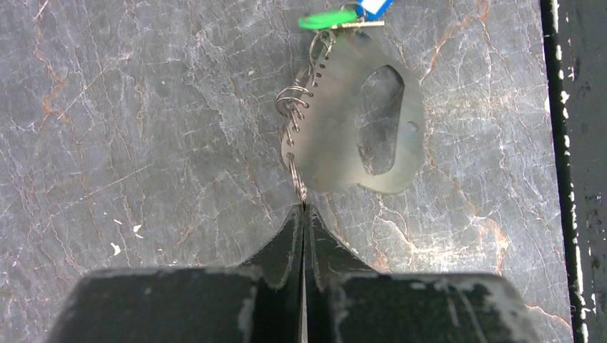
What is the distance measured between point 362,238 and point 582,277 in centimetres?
16.2

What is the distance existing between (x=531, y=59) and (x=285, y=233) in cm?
24.0

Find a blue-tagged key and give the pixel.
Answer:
[375, 8]

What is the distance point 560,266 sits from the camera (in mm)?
227

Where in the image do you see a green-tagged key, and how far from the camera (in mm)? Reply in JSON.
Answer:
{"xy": [328, 19], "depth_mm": 227}

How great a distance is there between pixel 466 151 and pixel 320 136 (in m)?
0.111

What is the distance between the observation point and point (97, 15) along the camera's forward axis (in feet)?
0.849

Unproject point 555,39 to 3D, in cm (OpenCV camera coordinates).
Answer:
(18.6, -10.0, 23.0)

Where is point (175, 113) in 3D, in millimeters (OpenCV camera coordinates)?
(-108, -48, 252)

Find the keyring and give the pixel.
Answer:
(336,136)

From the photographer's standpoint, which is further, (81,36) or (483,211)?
(81,36)

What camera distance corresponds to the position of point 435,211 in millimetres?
234

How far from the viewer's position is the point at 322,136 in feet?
0.762

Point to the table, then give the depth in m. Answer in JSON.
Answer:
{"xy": [143, 128], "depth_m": 0.254}

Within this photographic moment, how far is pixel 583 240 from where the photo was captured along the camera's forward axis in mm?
226

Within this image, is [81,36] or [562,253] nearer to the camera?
[562,253]

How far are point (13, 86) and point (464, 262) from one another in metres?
0.397

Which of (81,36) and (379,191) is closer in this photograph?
(379,191)

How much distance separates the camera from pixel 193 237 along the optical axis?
0.249 m

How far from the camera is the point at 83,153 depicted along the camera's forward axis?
0.258m

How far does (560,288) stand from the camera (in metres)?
0.226
